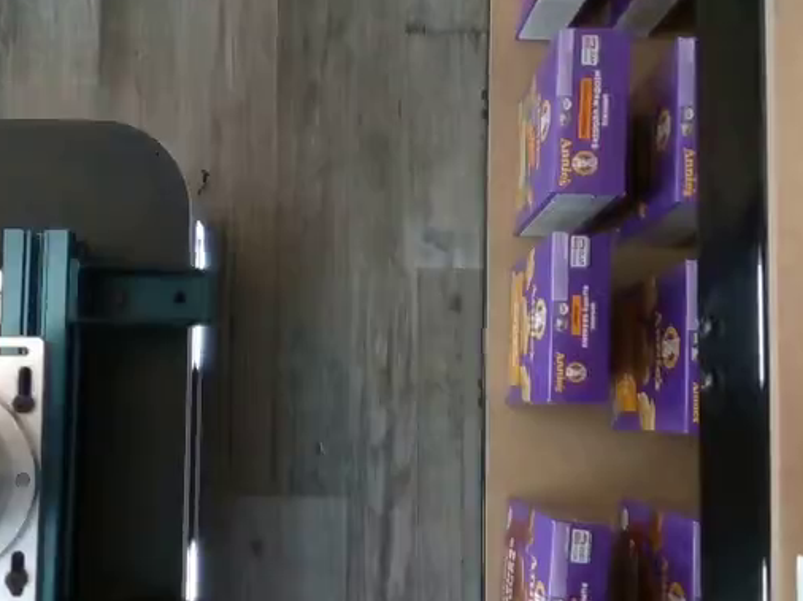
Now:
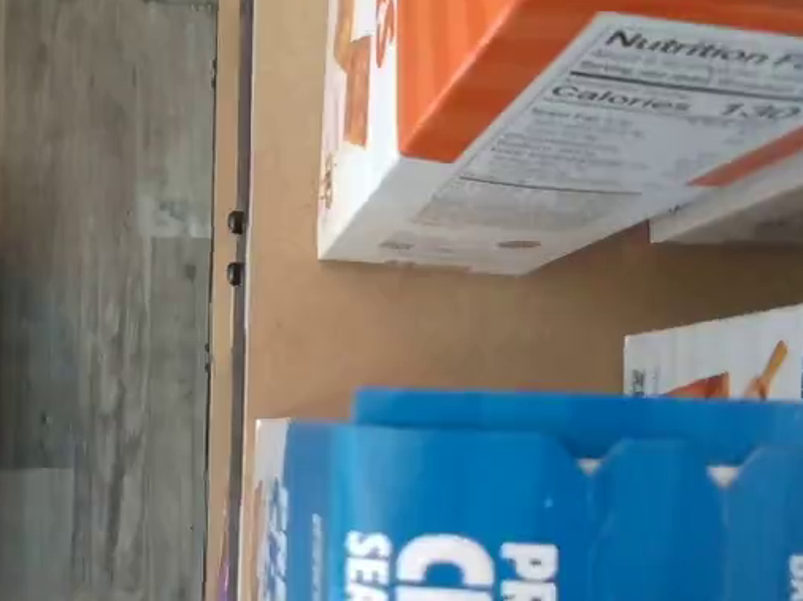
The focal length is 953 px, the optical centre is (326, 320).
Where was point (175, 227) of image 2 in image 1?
[440, 259]
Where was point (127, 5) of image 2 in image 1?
[393, 38]
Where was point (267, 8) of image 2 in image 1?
[786, 115]
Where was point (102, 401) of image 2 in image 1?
[372, 434]
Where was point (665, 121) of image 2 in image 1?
out of view
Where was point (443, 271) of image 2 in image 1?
out of view
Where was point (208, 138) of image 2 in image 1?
[473, 168]
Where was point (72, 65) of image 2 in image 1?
[340, 101]
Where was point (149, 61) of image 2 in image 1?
[415, 93]
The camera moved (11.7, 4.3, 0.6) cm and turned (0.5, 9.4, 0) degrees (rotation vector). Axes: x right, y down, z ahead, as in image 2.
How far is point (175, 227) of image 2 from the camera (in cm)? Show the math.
Match in image 1: (440, 259)
Lens distortion: small
Corrected for the turn = (440, 259) rotated by (-0.5, -9.4, 0) degrees = (283, 268)
Parallax in x = 283 - 175 = 108 px
Pixels from centre = 283 - 326 = -43 px
Depth = (focal length * move right - pixels from centre * move ahead) / parallax = (953 * 11.7 - (-43) * 0.6) / 108 = (11150.1 - (-25.8)) / 108 = 11175.9 / 108 = 103.5 cm
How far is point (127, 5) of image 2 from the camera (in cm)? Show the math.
Match in image 1: (393, 38)
Lens distortion: small
Corrected for the turn = (393, 38) rotated by (-0.5, -9.4, 0) degrees = (236, 46)
Parallax in x = 236 - 127 = 109 px
Pixels from centre = 236 - 326 = -90 px
Depth = (focal length * move right - pixels from centre * move ahead) / parallax = (953 * 11.7 - (-90) * 0.6) / 109 = (11150.1 - (-54)) / 109 = 11204.1 / 109 = 102.8 cm
